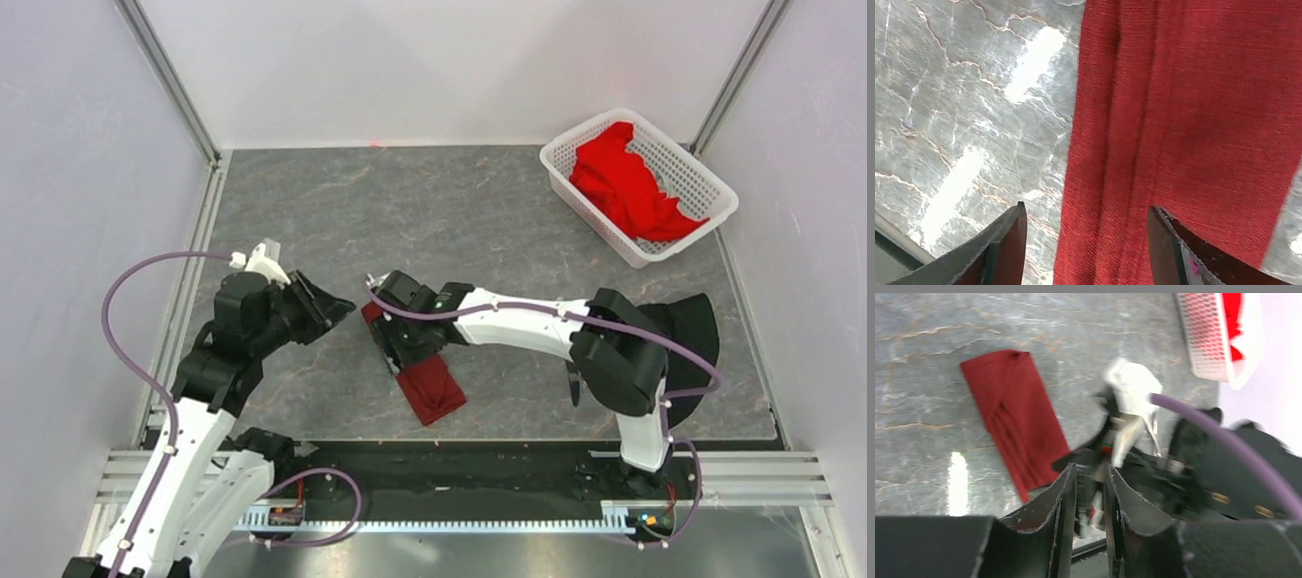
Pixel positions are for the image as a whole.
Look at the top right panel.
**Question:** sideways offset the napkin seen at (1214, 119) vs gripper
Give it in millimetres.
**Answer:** 47mm right

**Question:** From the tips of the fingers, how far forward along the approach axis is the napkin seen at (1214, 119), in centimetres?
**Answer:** 2.2cm

